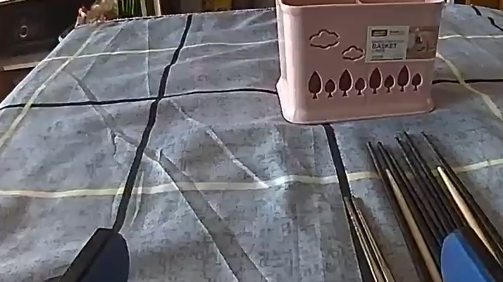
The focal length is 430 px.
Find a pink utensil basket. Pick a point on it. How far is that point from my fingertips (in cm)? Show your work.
Where the fingertips would meet: pixel (286, 226), depth ≈ 13.1 cm
Pink utensil basket: pixel (360, 15), depth ≈ 35.8 cm
Ahead = object depth − fingertip depth = 35.8 − 13.1 = 22.7 cm
Right of the fingertips ≈ 6.3 cm
Down from the fingertips ≈ -11.7 cm
Distance = √(ahead² + right² + down²) = √(22.7² + 6.3² + (-11.7)²) = 26.3 cm
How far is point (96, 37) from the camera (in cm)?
64.3
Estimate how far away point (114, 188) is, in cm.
31.6
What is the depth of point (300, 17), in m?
0.354
